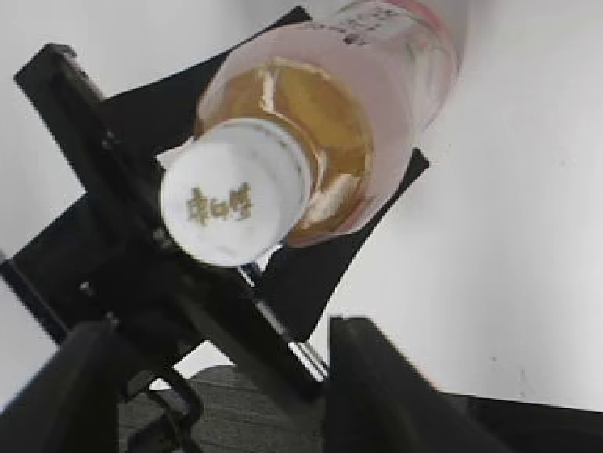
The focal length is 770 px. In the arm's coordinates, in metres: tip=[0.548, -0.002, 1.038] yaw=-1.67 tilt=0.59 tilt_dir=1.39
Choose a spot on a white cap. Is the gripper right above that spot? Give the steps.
White cap: pixel (234, 196)
Spot straight below the gripper: (554, 84)
Gap right in the picture: about -0.023 m
Gap up in the picture: about 0.013 m, after correcting for the viewing angle (in raw pixels, the point is below the landing spot)
Picture right, in the arm's axes = (cos(yaw), sin(yaw)) = (cos(-1.67), sin(-1.67)) = (-0.099, -0.995)
Picture up, in the arm's axes = (-sin(yaw), cos(yaw)) = (0.995, -0.099)
Move = gap right * picture right + gap up * picture up = -0.023 * (-0.099, -0.995) + 0.013 * (0.995, -0.099) = (0.015, 0.022) m
Goal = tip + move = (0.548, -0.002) + (0.015, 0.022) = (0.563, 0.020) m
Distance to move = sqrt(0.015^2 + 0.022^2) = 0.027 m
Lined up (within 0.02 m)? 0.027 >= 0.02, so no
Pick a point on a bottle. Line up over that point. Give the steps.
Bottle: pixel (314, 112)
Spot straight below the gripper: (554, 84)
Gap right in the picture: about -0.025 m
Gap up in the picture: about 0.023 m, after correcting for the viewing angle (in raw pixels, the point is below the landing spot)
Picture right, in the arm's axes = (cos(yaw), sin(yaw)) = (cos(-1.67), sin(-1.67)) = (-0.099, -0.995)
Picture up, in the arm's axes = (-sin(yaw), cos(yaw)) = (0.995, -0.099)
Move = gap right * picture right + gap up * picture up = -0.025 * (-0.099, -0.995) + 0.023 * (0.995, -0.099) = (0.025, 0.023) m
Goal = tip + move = (0.548, -0.002) + (0.025, 0.023) = (0.573, 0.021) m
Distance to move = sqrt(0.025^2 + 0.023^2) = 0.034 m
Lined up already (within 0.02 m)? 0.034 >= 0.02, so no
